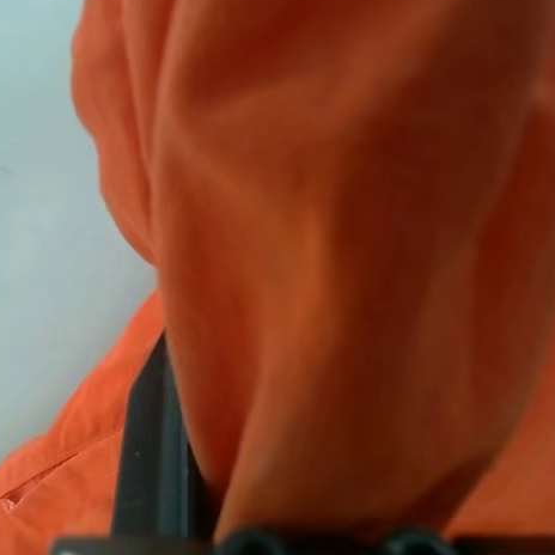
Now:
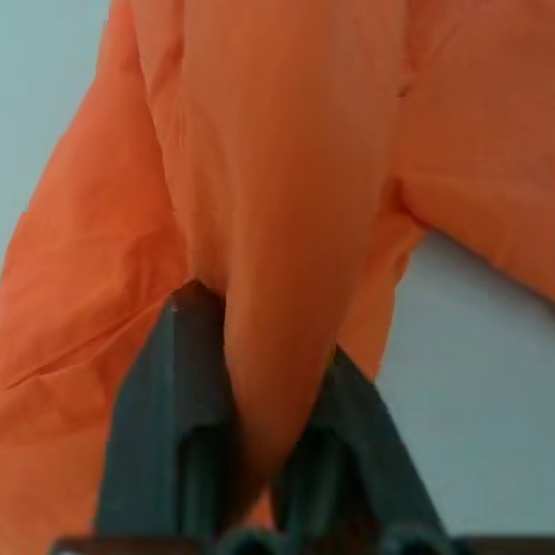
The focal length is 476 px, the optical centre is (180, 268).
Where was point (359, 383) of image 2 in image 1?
on the gripper
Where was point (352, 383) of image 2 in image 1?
on the gripper
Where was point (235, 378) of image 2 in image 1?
moved
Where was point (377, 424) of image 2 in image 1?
on the gripper
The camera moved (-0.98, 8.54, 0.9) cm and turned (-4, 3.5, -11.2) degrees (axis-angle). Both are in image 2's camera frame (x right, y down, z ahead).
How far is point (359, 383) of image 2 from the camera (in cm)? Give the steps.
Match in image 1: it moves with the camera, so can't triangulate
Estimated depth ≈ 6.6 cm
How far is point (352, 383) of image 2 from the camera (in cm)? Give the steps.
Match in image 1: it moves with the camera, so can't triangulate
Estimated depth ≈ 6.5 cm
